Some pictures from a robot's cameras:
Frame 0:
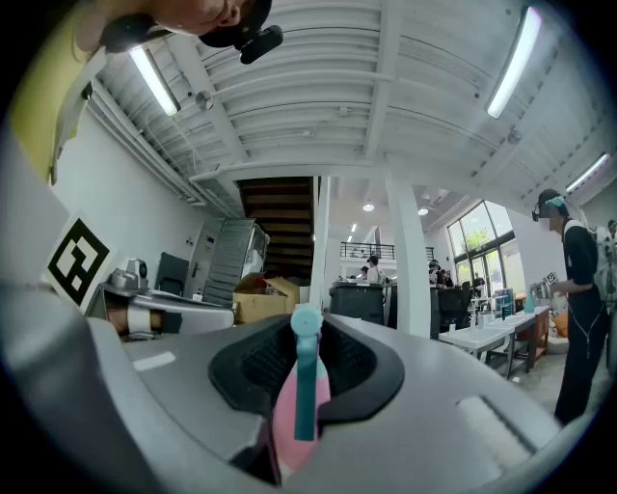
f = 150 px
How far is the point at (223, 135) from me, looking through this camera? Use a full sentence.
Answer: The point at (223, 135) is at a depth of 1.32 m.
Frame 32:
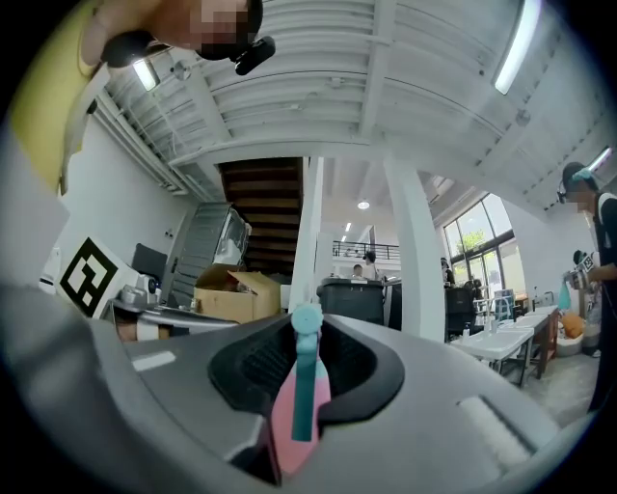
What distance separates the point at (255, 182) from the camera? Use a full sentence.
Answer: In camera coordinates, the point at (255, 182) has a depth of 1.94 m.
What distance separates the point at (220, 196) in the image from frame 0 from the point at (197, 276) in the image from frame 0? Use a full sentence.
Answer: From the point at (220, 196) in the image from frame 0 to the point at (197, 276) in the image from frame 0 it is 1.76 m.
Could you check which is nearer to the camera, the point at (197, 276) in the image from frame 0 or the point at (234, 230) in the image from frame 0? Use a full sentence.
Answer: Of the point at (197, 276) in the image from frame 0 and the point at (234, 230) in the image from frame 0, the shallower in depth is the point at (234, 230) in the image from frame 0.
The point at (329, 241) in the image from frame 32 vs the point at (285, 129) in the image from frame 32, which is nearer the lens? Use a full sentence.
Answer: Between the point at (329, 241) in the image from frame 32 and the point at (285, 129) in the image from frame 32, the one closer to the camera is the point at (285, 129) in the image from frame 32.
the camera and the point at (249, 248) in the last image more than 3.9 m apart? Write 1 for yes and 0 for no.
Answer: 0
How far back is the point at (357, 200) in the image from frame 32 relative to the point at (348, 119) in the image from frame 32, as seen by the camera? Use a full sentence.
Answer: With the point at (348, 119) in the image from frame 32 set to zero depth, the point at (357, 200) in the image from frame 32 sits at 4.73 m.
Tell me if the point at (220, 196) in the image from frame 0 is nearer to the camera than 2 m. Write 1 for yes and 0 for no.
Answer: 0
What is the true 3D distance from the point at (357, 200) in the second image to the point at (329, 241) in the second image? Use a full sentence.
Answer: The point at (329, 241) in the second image lies at a distance from the point at (357, 200) in the second image of about 4.45 m.
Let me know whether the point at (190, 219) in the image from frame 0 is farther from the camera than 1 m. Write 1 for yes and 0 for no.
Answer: 1
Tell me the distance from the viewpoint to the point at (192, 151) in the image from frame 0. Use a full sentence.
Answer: Seen from the camera, the point at (192, 151) in the image from frame 0 lies at a depth of 1.60 m.
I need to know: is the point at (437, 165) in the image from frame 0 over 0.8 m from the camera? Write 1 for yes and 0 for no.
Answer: 1
